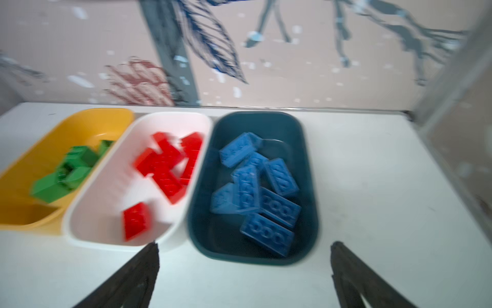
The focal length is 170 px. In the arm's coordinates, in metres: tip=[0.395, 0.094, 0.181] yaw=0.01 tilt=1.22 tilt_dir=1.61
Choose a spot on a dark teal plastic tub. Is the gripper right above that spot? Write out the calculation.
Dark teal plastic tub: pixel (217, 239)
Where the gripper would land: (253, 292)
Error right in the image ≈ -0.050 m
Error up in the image ≈ 0.061 m
Image right, in the arm's axes = (cos(yaw), sin(yaw)) = (cos(0.01), sin(0.01)) = (1.000, 0.010)
Image up, in the arm's axes = (-sin(yaw), cos(yaw)) = (-0.010, 1.000)
Move = error right × image right + error up × image up = -0.050 × (1.000, 0.010) + 0.061 × (-0.010, 1.000) = (-0.051, 0.060) m
New position = tip + move = (0.395, 0.094) + (-0.051, 0.060) = (0.344, 0.154) m
Distance to move = √((-0.051)² + 0.060²) = 0.079 m
Lined up (within 0.02 m)? 0.079 ≥ 0.02, so no
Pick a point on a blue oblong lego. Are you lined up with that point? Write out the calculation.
Blue oblong lego: pixel (239, 148)
Where the gripper would land: (253, 292)
Error right in the image ≈ -0.016 m
Error up in the image ≈ 0.200 m
Image right, in the arm's axes = (cos(yaw), sin(yaw)) = (cos(0.01), sin(0.01)) = (1.000, 0.010)
Image up, in the arm's axes = (-sin(yaw), cos(yaw)) = (-0.010, 1.000)
Move = error right × image right + error up × image up = -0.016 × (1.000, 0.010) + 0.200 × (-0.010, 1.000) = (-0.018, 0.200) m
New position = tip + move = (0.395, 0.094) + (-0.018, 0.200) = (0.377, 0.294) m
Distance to move = √((-0.018)² + 0.200²) = 0.201 m
Lined up (within 0.02 m)? 0.201 ≥ 0.02, so no
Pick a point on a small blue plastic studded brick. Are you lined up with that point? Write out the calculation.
Small blue plastic studded brick: pixel (269, 233)
Where the gripper would land: (253, 292)
Error right in the image ≈ 0.025 m
Error up in the image ≈ 0.059 m
Image right, in the arm's axes = (cos(yaw), sin(yaw)) = (cos(0.01), sin(0.01)) = (1.000, 0.010)
Image up, in the arm's axes = (-sin(yaw), cos(yaw)) = (-0.010, 1.000)
Move = error right × image right + error up × image up = 0.025 × (1.000, 0.010) + 0.059 × (-0.010, 1.000) = (0.024, 0.059) m
New position = tip + move = (0.395, 0.094) + (0.024, 0.059) = (0.419, 0.153) m
Distance to move = √(0.024² + 0.059²) = 0.064 m
Lined up (within 0.02 m)? 0.064 ≥ 0.02, so no
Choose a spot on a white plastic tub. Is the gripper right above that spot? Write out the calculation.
White plastic tub: pixel (116, 187)
Where the gripper would land: (253, 292)
Error right in the image ≈ -0.232 m
Error up in the image ≈ 0.137 m
Image right, in the arm's axes = (cos(yaw), sin(yaw)) = (cos(0.01), sin(0.01)) = (1.000, 0.010)
Image up, in the arm's axes = (-sin(yaw), cos(yaw)) = (-0.010, 1.000)
Move = error right × image right + error up × image up = -0.232 × (1.000, 0.010) + 0.137 × (-0.010, 1.000) = (-0.233, 0.135) m
New position = tip + move = (0.395, 0.094) + (-0.233, 0.135) = (0.162, 0.229) m
Distance to move = √((-0.233)² + 0.135²) = 0.269 m
Lined up (within 0.02 m)? 0.269 ≥ 0.02, so no
